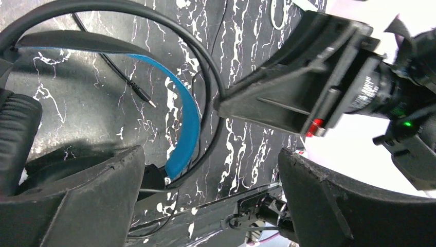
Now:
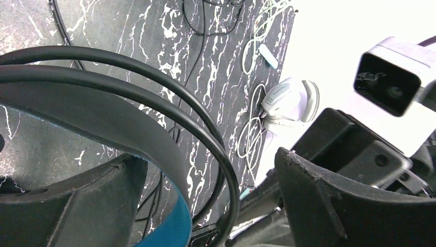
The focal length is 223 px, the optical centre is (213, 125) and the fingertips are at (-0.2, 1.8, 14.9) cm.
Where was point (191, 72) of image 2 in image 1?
[215, 39]
